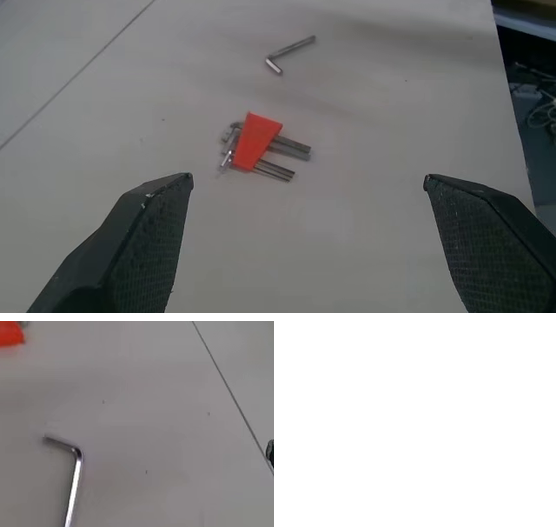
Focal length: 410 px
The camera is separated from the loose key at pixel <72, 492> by 25 cm.
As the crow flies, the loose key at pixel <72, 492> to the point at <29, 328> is 13 cm.
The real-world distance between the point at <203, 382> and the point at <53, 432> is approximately 15 cm.
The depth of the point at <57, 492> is 24 cm.
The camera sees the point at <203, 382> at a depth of 36 cm.
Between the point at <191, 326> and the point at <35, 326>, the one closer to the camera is the point at <35, 326>.
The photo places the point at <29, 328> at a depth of 29 cm.
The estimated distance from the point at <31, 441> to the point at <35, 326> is 9 cm.
